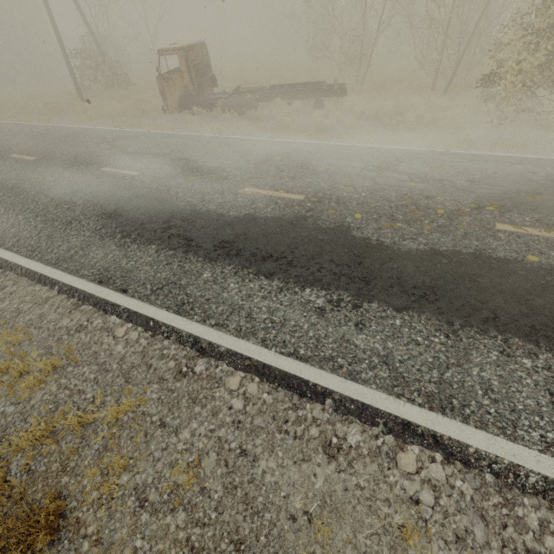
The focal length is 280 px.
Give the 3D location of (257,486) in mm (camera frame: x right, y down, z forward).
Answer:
(-187, 2012, 2666)

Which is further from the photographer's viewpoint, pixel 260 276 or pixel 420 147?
pixel 420 147

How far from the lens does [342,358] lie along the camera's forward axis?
11.0 feet

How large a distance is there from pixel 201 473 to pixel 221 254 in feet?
10.5

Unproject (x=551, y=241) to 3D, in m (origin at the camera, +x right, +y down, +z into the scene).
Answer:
(4.27, -0.54, 4.30)

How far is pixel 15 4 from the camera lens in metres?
24.6

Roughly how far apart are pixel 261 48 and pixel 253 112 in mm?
24746

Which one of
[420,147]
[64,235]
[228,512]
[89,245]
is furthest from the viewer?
[420,147]

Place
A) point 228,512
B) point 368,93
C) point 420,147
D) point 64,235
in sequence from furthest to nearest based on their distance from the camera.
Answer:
point 368,93, point 420,147, point 64,235, point 228,512

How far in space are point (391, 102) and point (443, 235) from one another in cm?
751

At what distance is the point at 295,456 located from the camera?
2811 mm

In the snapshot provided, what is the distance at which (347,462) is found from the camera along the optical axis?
2.73 m

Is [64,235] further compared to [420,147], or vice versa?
[420,147]

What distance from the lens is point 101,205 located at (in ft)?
21.8

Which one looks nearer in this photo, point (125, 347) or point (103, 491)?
point (103, 491)

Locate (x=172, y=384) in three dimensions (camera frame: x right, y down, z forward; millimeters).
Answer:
(-1313, 1356, 3486)

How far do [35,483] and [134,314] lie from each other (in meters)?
2.10

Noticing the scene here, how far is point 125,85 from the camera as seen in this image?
61.6 ft

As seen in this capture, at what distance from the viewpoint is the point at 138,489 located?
2.73m

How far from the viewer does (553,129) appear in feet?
26.7

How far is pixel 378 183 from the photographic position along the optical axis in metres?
6.15
